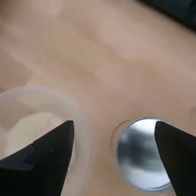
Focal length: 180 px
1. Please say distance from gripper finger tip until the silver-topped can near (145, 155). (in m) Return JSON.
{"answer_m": 0.076}
